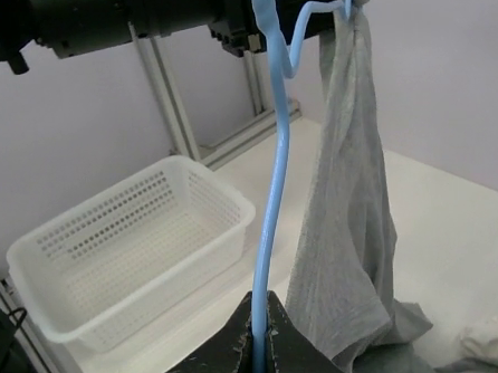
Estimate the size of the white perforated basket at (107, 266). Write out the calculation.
Real size ~ 35.1 cm
Edges: (30, 313), (240, 193)
Apparent size = sqrt((240 - 30)**2 + (313 - 193)**2) = 242 px
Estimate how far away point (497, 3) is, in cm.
59.8
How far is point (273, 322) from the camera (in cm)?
11.6
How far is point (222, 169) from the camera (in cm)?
95.5
